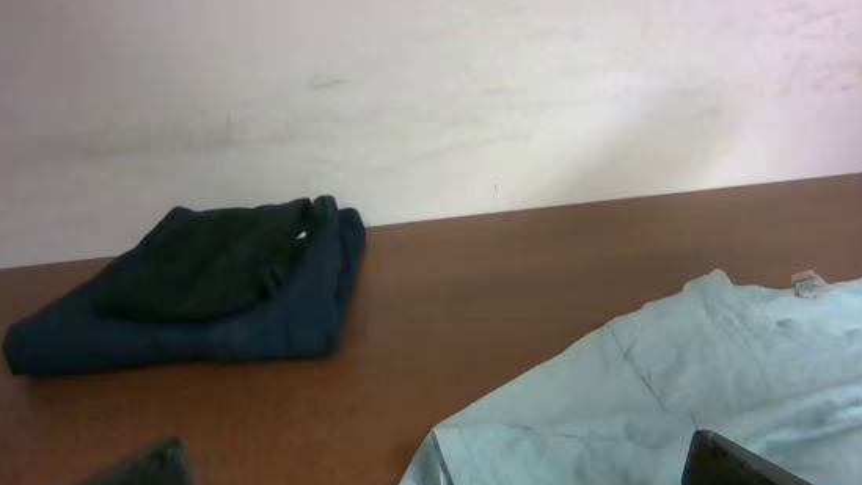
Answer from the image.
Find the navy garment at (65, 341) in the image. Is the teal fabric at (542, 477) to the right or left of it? Right
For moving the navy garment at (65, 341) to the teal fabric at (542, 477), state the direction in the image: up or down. Down
